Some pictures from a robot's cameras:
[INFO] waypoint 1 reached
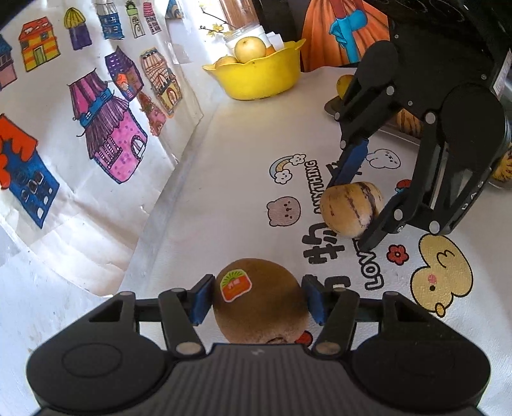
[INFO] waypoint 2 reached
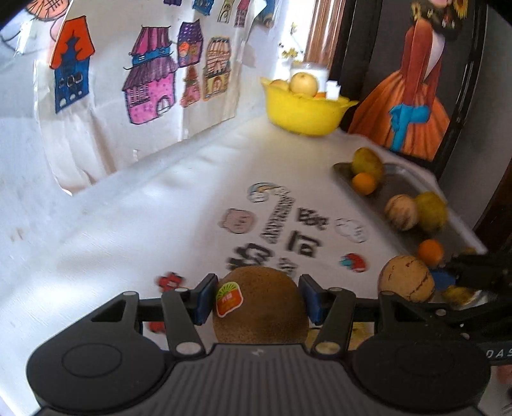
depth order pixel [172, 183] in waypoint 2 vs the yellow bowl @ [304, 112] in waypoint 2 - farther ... The yellow bowl @ [304, 112] in waypoint 2
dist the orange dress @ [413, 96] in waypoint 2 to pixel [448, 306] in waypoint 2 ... 100.9 centimeters
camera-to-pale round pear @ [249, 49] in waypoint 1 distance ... 32.1 centimeters
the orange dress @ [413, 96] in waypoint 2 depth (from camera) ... 73.7 centimeters
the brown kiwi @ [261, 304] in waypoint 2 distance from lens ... 11.9 centimeters
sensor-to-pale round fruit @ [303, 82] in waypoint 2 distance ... 37.2 centimeters
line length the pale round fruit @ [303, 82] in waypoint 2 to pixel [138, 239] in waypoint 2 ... 37.2 centimeters
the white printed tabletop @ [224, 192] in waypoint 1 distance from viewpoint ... 27.0 centimeters
